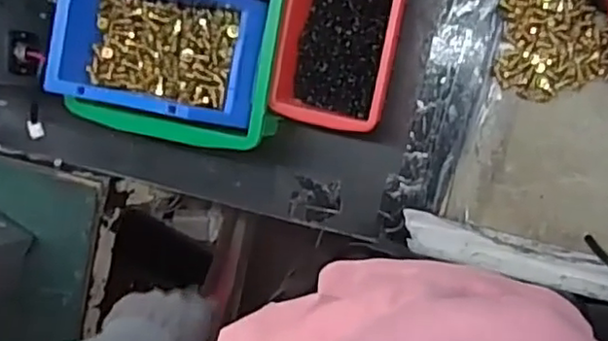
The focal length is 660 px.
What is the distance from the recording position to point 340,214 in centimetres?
63.1

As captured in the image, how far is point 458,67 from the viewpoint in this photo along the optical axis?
0.586m

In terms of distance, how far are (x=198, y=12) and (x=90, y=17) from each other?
87mm

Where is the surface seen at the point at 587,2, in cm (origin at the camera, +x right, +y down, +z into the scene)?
(25.0, -15.0, 54.9)

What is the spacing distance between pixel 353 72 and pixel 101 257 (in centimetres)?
33.1

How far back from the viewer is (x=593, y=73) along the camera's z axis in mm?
552

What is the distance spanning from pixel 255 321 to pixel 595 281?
0.325m

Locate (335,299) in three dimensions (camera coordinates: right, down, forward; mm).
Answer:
(22, 85, 432)

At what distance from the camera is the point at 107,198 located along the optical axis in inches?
27.66

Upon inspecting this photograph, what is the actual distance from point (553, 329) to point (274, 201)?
12.87 inches

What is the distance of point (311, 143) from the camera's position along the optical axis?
634 mm

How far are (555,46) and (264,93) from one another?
10.25 inches

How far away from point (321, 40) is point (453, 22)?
0.398 ft

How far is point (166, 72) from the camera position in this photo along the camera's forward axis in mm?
591

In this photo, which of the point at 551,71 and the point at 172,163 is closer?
the point at 551,71

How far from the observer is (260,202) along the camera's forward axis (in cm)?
66.0

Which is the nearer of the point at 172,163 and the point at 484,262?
the point at 484,262

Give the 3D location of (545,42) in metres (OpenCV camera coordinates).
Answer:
(0.216, -0.115, 0.561)

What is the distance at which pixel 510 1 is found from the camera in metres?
0.566

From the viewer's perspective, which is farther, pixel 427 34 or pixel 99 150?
pixel 99 150

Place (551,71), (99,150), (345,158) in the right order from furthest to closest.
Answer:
(99,150)
(345,158)
(551,71)

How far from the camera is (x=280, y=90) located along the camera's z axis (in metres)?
0.588

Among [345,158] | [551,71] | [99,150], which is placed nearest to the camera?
[551,71]
